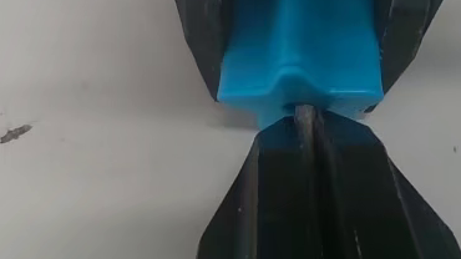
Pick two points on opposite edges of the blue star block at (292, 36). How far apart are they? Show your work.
Actual span ≈ 2.8 cm
Edges: (229, 42), (374, 29)
Apparent span = √((374 - 229)² + (42 - 29)²) = 146 px
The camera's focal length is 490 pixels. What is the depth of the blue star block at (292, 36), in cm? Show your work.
Distance from the camera = focal length · actual span / apparent span = 490 · 2.8 / 146 = 9.4 cm
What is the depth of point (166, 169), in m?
0.110
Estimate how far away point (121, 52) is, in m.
0.123
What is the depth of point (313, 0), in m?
0.095
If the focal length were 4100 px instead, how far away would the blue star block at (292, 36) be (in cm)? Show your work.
Distance from the camera = focal length · actual span / apparent span = 4100 · 2.8 / 146 = 78.6 cm
